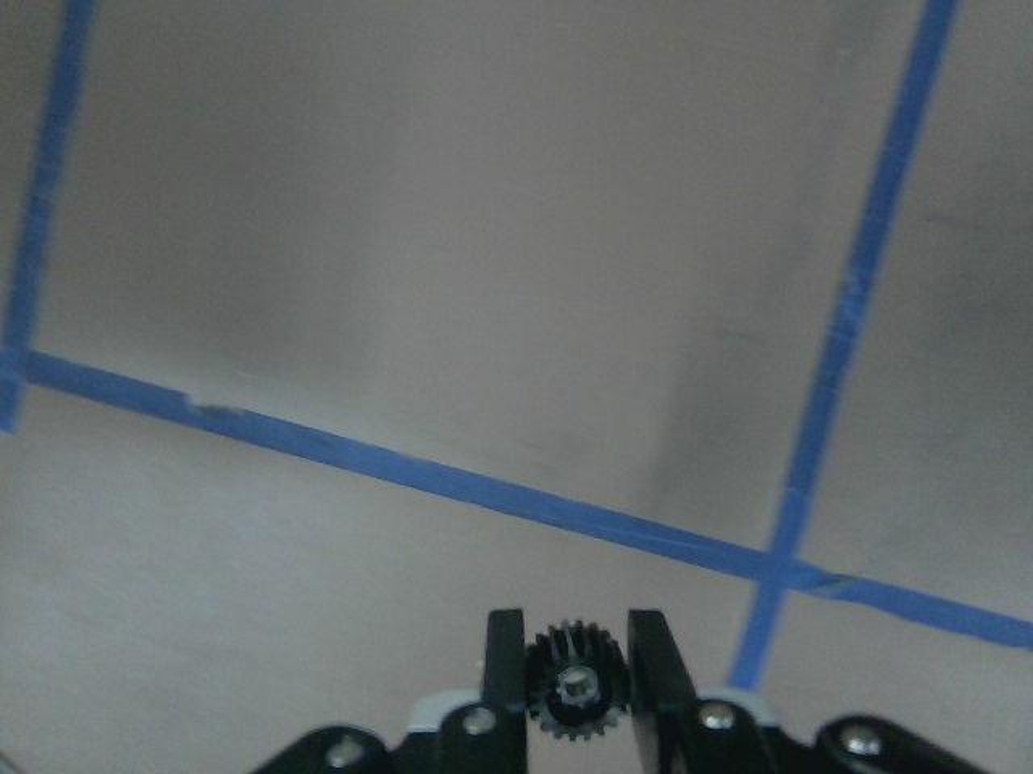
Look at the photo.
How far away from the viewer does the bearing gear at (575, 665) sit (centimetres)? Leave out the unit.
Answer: 13.7
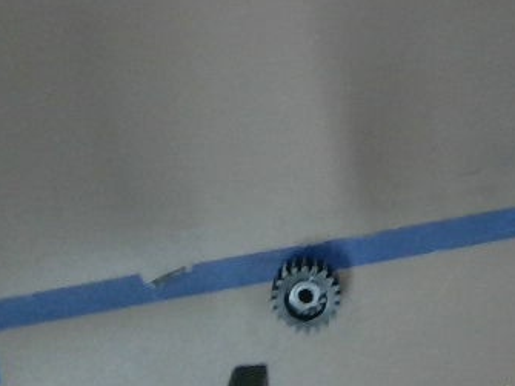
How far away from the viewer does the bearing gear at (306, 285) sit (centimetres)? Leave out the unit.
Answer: 22.4
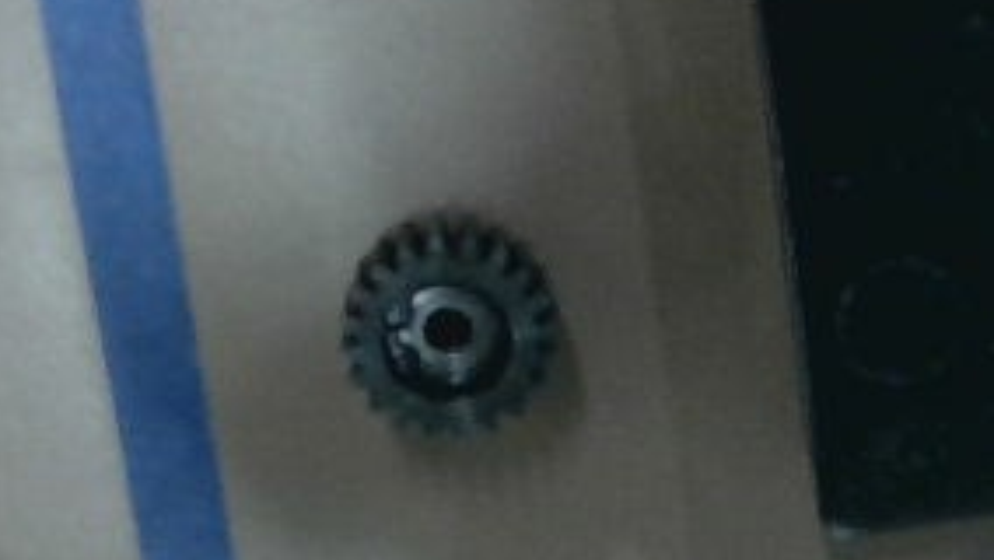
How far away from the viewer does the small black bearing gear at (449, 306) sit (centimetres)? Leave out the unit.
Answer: 16.3
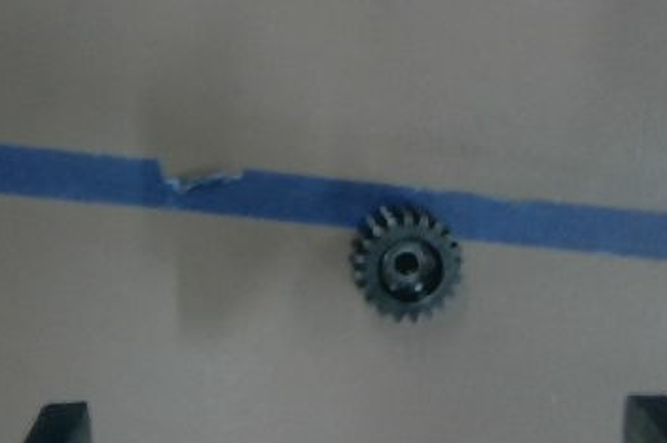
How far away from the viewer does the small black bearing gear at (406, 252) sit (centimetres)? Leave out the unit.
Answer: 17.6
